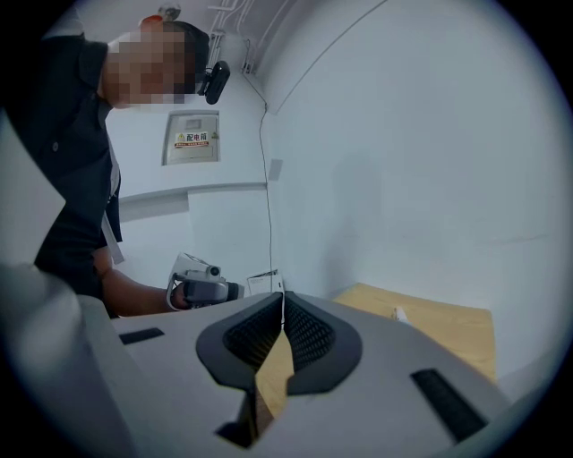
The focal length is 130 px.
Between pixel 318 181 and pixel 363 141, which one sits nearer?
pixel 363 141

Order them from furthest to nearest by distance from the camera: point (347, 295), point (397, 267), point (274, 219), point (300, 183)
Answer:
point (274, 219) > point (300, 183) > point (347, 295) > point (397, 267)

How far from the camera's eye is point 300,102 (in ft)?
2.555

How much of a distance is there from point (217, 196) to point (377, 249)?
3.780ft

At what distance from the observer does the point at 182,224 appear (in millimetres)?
954

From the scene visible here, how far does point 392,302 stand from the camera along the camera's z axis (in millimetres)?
413

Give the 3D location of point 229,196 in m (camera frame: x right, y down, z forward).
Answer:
(-0.479, -0.263, 1.072)

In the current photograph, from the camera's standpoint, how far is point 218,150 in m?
1.012

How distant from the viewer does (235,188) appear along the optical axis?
109.6 cm

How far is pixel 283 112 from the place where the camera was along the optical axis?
3.179ft

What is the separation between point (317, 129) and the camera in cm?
71.8

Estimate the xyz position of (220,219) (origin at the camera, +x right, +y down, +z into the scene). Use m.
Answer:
(-0.538, -0.065, 1.037)

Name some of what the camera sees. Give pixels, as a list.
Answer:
- table (448,326)

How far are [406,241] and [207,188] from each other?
1303 mm

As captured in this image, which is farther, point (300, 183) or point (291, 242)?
point (291, 242)

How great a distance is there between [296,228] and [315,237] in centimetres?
21.4

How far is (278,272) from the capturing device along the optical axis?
123.3 cm

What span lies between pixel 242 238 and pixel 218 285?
0.996 metres
